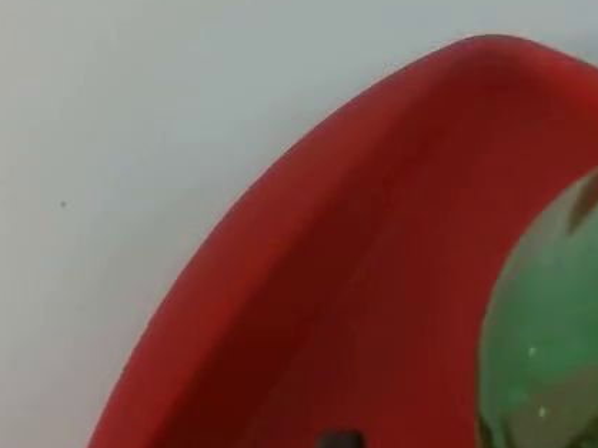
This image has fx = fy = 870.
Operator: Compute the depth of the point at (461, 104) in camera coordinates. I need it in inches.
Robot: 11.7
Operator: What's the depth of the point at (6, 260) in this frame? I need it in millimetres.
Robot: 296
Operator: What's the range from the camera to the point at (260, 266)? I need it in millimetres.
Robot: 258
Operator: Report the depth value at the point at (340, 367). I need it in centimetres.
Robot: 26.6
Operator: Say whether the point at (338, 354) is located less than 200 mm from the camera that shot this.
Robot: Nope.
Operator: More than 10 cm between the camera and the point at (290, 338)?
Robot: Yep.
